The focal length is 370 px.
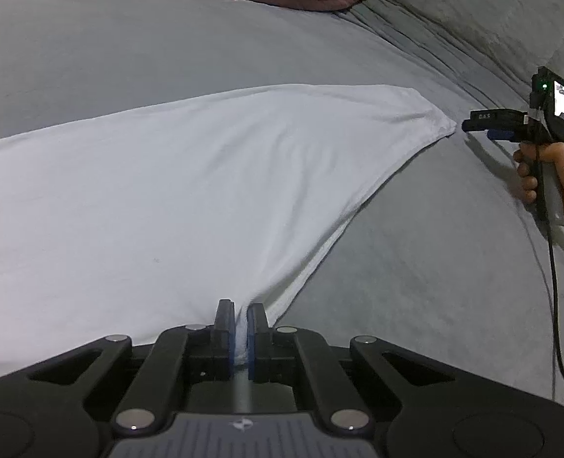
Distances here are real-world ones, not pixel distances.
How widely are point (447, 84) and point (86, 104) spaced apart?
0.663 m

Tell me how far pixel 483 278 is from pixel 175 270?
0.808 feet

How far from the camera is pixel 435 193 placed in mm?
338

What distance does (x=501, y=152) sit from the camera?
0.515m

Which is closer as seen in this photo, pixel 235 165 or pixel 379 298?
pixel 379 298

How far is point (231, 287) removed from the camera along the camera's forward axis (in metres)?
0.181

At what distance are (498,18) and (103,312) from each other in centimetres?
88.6

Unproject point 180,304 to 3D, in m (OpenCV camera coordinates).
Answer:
(-0.047, 0.036, 0.164)

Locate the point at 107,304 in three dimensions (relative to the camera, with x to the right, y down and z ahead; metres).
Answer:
(-0.078, 0.035, 0.149)

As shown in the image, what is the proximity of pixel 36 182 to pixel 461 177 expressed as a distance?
0.418 m

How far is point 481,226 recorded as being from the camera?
332 mm

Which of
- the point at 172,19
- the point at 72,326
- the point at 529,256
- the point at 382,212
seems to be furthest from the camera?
the point at 172,19

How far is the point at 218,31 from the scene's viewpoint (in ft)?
1.564

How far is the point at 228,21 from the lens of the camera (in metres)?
0.533

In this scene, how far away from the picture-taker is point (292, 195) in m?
0.250

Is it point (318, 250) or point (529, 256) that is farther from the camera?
point (529, 256)

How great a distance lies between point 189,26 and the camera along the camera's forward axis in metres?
0.460

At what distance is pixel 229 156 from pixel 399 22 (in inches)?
31.47

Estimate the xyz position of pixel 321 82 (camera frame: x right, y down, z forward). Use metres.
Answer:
(0.053, -0.186, 0.440)

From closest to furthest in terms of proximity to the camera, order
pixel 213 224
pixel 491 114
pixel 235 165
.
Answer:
pixel 213 224, pixel 235 165, pixel 491 114

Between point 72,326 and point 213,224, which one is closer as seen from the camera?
point 72,326

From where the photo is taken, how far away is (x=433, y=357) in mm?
199

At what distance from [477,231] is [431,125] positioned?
0.201 meters
